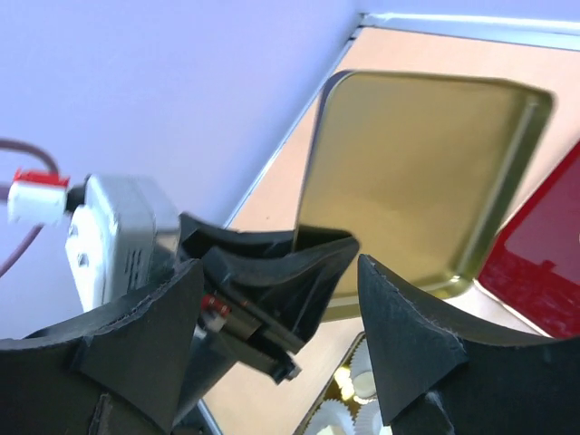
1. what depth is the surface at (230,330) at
18.5 centimeters
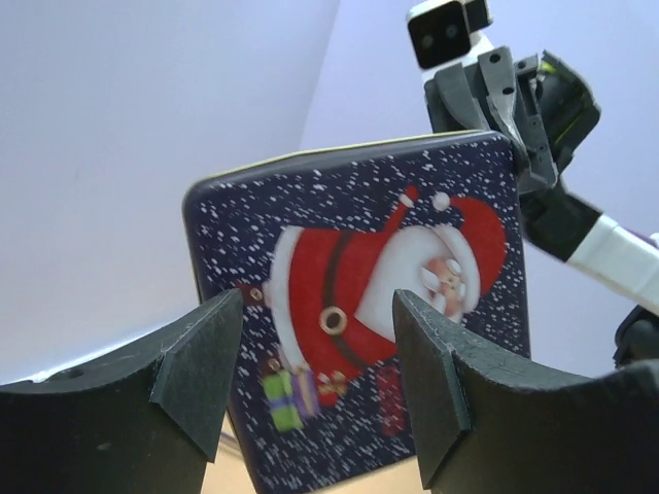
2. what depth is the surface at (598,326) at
78.4 centimeters
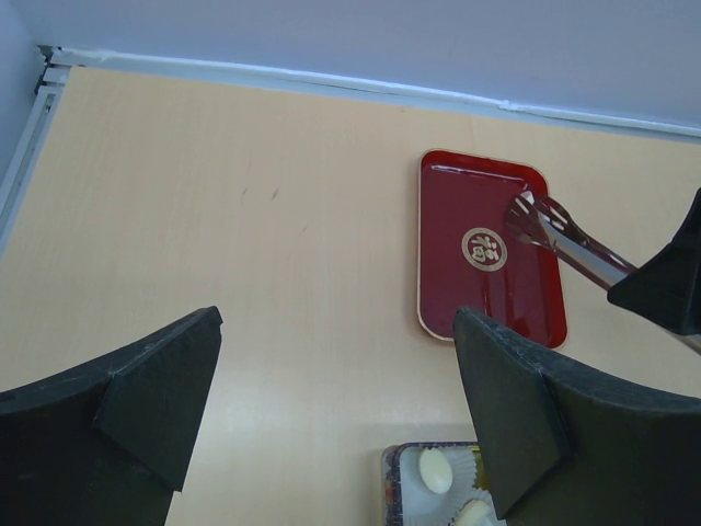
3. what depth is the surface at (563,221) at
41.3 centimeters
